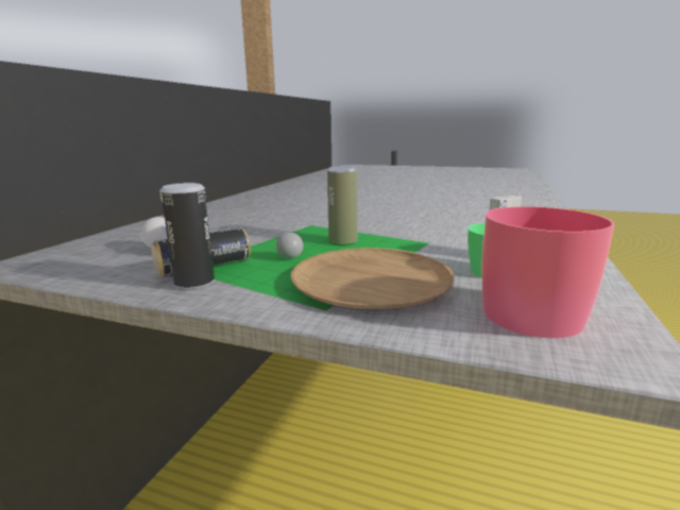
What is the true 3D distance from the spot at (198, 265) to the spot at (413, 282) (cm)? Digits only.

28.4

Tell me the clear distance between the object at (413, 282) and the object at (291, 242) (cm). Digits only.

3.5

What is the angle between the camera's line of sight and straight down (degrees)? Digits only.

72

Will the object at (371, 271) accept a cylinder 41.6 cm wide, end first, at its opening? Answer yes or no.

no

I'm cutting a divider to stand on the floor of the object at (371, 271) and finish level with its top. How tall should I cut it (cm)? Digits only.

1.2

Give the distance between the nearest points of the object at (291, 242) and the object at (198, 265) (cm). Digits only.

11.0

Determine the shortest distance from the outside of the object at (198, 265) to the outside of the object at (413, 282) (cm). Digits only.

10.8

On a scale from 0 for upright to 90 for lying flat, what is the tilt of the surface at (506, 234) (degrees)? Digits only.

0

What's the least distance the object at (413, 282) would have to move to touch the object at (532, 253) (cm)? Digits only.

3.8

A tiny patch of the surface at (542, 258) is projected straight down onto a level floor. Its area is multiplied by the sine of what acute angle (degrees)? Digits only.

1

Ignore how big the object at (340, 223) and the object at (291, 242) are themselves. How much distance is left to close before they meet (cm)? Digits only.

7.7

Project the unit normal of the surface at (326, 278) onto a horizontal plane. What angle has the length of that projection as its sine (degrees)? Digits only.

0

